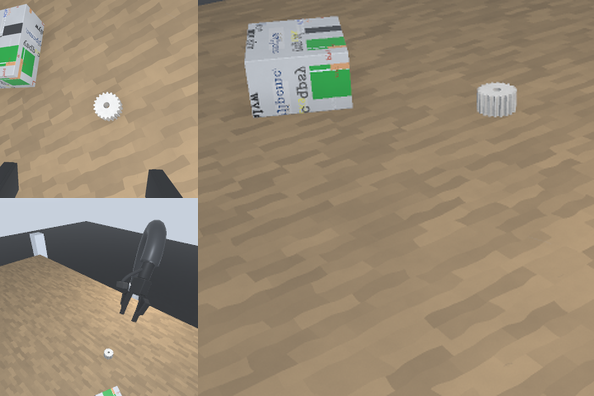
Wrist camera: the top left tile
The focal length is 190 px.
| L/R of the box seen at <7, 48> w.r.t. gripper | left |
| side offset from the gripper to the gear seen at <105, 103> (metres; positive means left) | -0.032 |
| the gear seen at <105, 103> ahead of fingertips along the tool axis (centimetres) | 18.8 |
